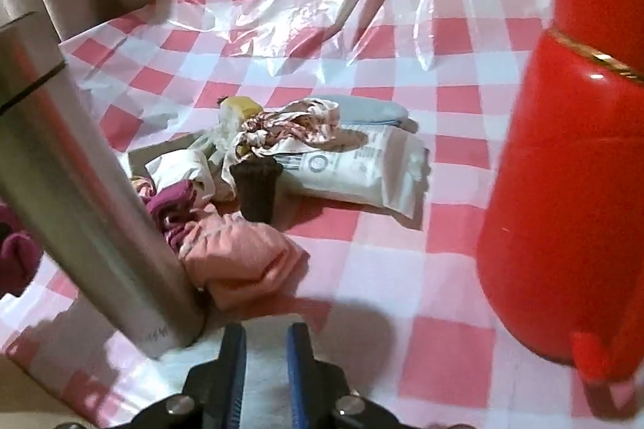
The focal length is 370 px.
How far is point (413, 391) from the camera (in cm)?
18.5
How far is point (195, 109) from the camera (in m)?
0.507
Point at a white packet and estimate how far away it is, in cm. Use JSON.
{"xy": [360, 165], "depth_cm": 27.2}
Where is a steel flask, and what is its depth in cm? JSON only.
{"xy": [69, 177], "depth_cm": 14.6}
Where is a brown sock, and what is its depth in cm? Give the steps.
Location: (257, 183)
Endpoints: (234, 183), (275, 192)
Span in the image = sqrt((275 - 234)^2 + (192 - 183)^2) = 42 px
Real span: about 3.4 cm
Depth = focal length * real span / span in the image = 370 * 3.4 / 42 = 30.0 cm
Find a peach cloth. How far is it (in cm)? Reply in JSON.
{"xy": [245, 255], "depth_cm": 24.0}
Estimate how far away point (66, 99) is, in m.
0.135
